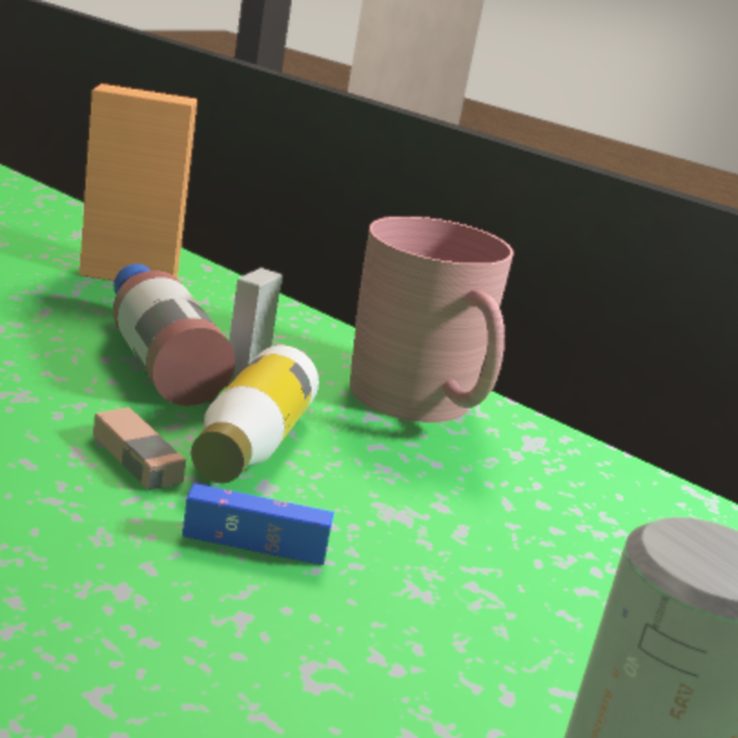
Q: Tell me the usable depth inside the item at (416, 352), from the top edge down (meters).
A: About 0.105m
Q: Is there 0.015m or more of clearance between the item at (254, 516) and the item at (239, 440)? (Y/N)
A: Y
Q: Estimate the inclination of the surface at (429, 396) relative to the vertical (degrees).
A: About 4°
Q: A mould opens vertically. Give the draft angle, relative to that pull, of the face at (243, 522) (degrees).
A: About 0°
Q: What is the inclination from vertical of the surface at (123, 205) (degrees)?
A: About 0°
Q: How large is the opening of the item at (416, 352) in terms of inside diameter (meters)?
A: About 0.087m
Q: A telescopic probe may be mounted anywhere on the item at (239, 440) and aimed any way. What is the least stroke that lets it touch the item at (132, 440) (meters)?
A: About 0.004m
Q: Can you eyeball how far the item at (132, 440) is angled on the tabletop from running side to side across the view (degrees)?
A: About 50°
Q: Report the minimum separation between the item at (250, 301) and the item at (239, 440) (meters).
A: About 0.013m
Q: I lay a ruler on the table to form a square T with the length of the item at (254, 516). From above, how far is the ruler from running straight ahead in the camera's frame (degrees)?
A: About 4°
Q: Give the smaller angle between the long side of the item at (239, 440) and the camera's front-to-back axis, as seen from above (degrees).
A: About 10°
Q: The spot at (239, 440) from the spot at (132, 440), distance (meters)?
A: About 0.063m
